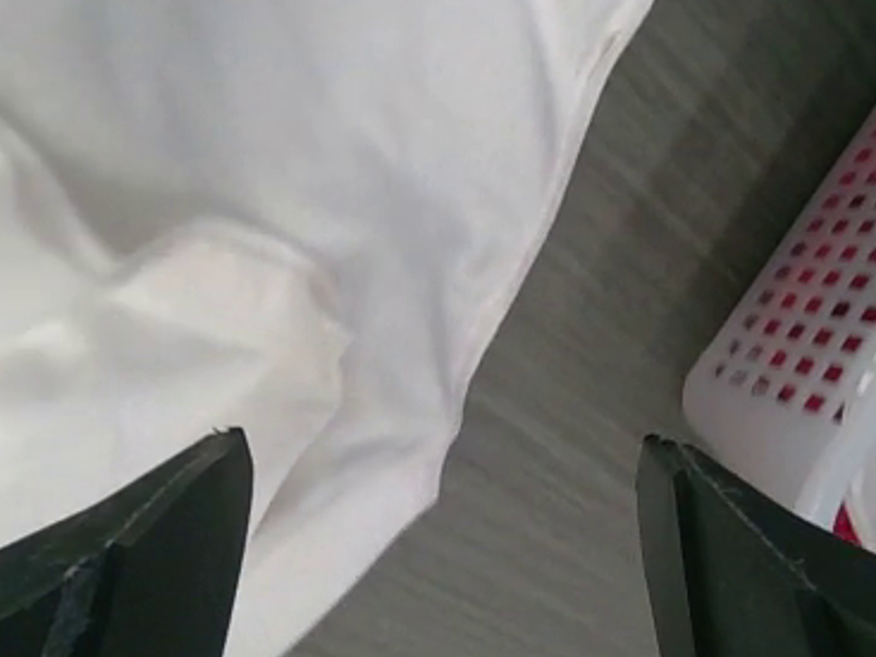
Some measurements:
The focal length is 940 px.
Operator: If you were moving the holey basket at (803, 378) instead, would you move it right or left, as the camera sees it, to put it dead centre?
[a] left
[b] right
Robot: a
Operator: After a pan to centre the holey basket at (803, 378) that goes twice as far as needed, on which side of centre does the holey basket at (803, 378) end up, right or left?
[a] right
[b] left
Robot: b
